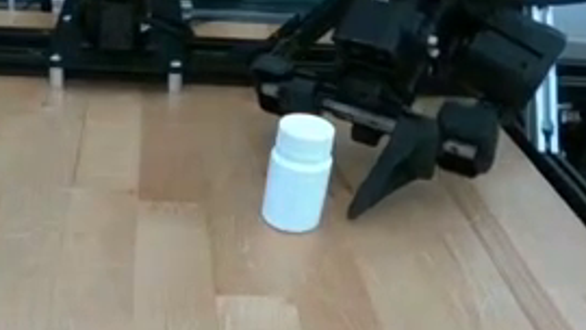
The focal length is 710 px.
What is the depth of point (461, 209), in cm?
50.9
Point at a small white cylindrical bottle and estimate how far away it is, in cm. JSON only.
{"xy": [300, 157], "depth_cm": 43.6}
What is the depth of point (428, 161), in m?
0.490
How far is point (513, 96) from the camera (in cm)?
52.8
